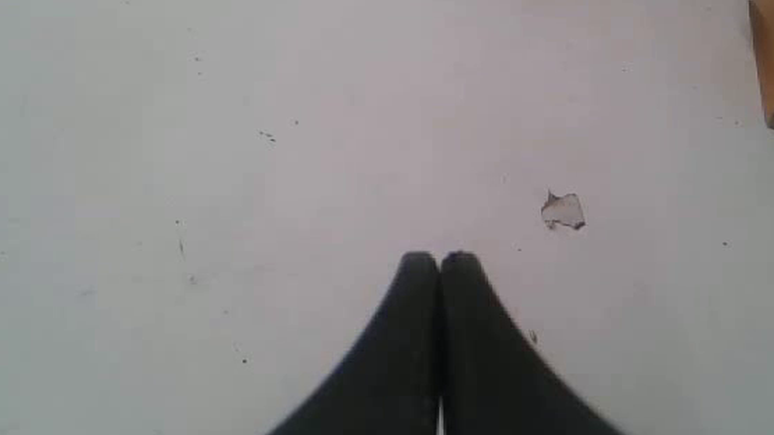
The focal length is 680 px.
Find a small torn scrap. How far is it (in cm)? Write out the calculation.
Position in the image: (561, 209)
Endpoints: (541, 210), (582, 210)
Span in pixels = 582 - 541 = 41 px
True span ≈ 2.0 cm
Distance from the camera = focal length × true span / span in pixels = 680 × 2.0 / 41 = 33.2 cm
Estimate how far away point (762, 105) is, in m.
0.408
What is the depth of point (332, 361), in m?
0.247
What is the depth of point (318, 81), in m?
0.355
